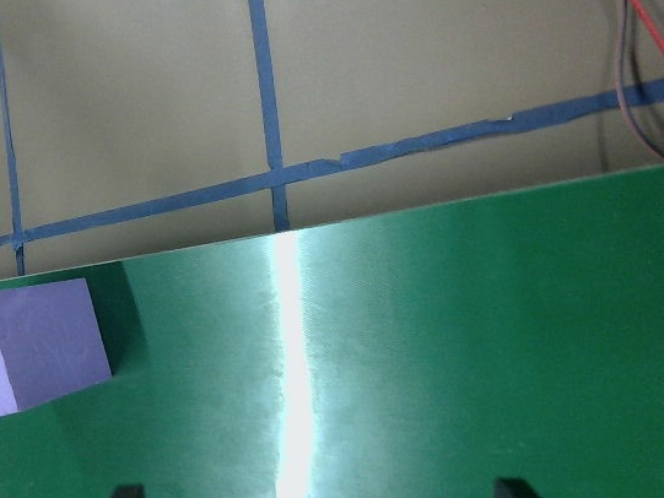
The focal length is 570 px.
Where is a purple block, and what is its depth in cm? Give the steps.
Position in the image: (14, 350)
Opposite edges: (0, 290), (32, 406)
Span in the image = sqrt((32 - 0)^2 + (406 - 290)^2) = 120 px
Actual span: about 6.0 cm
Depth = focal length * actual span / span in the image = 570 * 6.0 / 120 = 28.5 cm
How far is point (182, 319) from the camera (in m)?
0.291
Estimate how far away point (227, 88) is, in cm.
35.7
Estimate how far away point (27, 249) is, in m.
0.461
